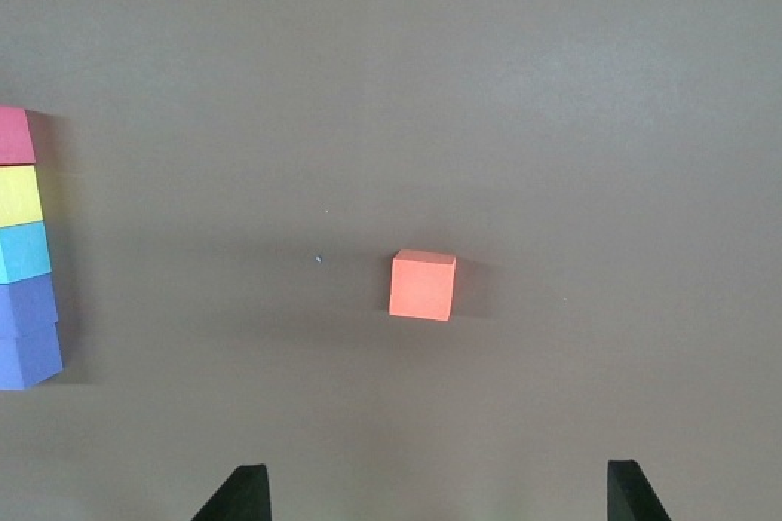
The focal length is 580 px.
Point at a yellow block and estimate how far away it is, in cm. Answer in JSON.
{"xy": [20, 205], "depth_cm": 61.8}
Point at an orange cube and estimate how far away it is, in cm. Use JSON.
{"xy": [422, 275], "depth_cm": 59.0}
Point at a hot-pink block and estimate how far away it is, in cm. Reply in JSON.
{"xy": [17, 150], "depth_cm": 61.3}
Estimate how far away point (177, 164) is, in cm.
63.2
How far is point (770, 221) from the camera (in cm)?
62.6
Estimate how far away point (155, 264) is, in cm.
65.7
